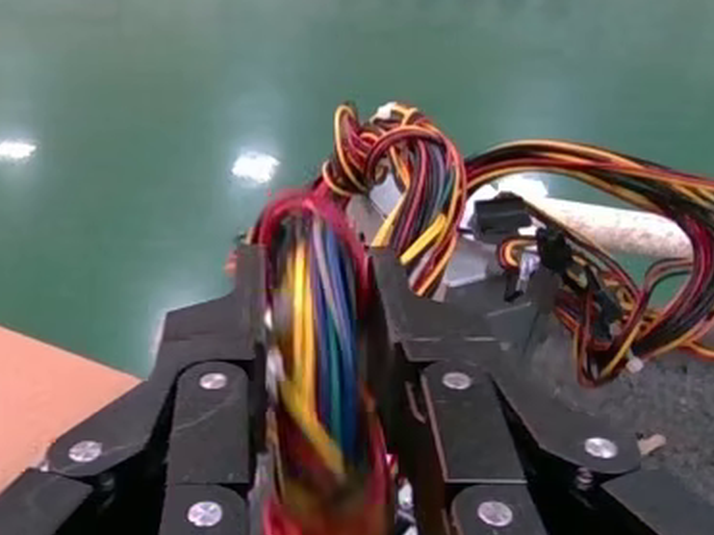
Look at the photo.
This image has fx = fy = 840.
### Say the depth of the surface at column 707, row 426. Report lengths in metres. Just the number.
0.500

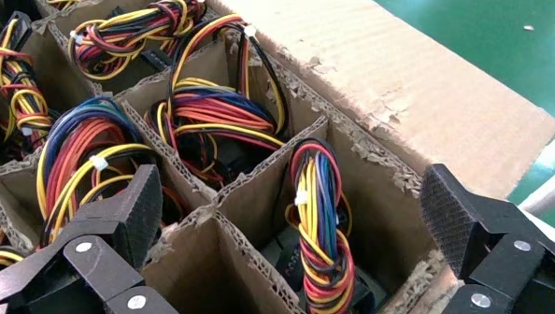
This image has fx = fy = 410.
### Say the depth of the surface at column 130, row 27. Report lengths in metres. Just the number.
0.209

